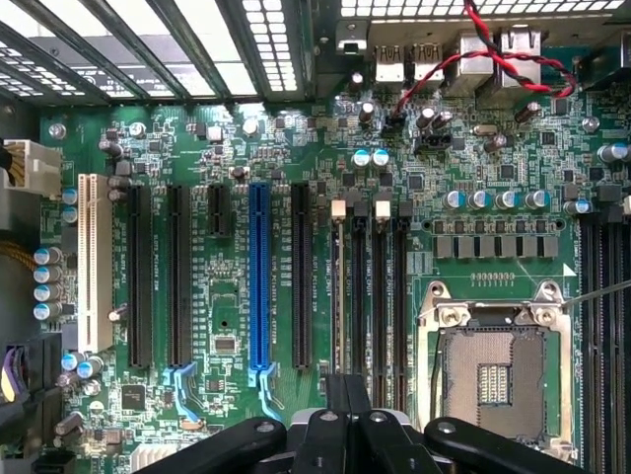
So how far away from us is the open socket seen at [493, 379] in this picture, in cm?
19.2
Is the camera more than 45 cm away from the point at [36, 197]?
nope
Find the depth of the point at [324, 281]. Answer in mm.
195
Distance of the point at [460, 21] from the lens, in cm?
15.9
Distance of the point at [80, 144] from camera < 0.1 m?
nope
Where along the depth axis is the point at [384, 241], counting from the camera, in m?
0.194
